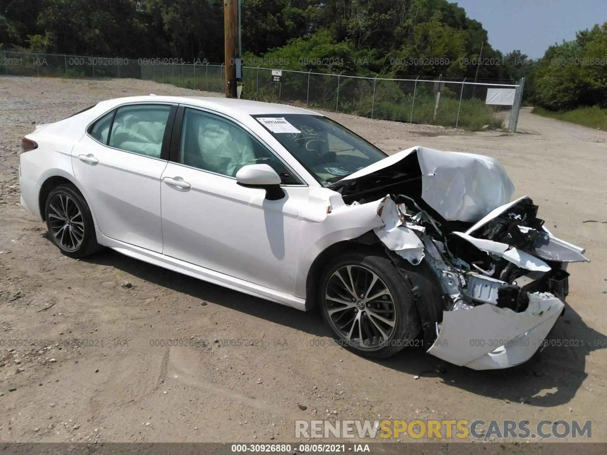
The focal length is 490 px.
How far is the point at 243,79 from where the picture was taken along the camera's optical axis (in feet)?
95.5

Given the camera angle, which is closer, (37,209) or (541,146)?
(37,209)

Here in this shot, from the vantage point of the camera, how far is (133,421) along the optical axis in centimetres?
287

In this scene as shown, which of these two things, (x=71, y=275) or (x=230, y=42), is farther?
(x=230, y=42)

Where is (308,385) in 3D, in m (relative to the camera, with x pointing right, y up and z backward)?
(0.03, -1.06, -3.27)

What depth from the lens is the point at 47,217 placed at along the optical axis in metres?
5.08

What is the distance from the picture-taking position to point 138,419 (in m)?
2.88

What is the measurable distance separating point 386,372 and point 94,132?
3577 mm

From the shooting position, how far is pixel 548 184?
31.1 ft

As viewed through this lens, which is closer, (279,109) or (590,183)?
(279,109)

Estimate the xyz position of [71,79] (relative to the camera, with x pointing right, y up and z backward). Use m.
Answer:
(-18.36, 11.75, -38.59)

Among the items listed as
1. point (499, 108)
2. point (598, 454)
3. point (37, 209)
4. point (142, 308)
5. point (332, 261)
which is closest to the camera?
point (598, 454)

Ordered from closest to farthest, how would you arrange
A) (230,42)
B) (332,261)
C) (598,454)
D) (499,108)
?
(598,454), (332,261), (230,42), (499,108)

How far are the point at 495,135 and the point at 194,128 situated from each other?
64.9 feet

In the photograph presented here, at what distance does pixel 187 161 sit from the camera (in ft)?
13.6

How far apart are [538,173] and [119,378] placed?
9.99 m

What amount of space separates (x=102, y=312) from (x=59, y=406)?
3.94ft

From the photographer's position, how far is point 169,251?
4266mm

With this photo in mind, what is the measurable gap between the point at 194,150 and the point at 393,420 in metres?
2.63

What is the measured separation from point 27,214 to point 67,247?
173cm

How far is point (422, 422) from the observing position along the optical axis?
2951 mm

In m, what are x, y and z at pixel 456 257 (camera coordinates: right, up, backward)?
(1.08, -0.22, -3.46)

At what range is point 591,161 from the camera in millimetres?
13070
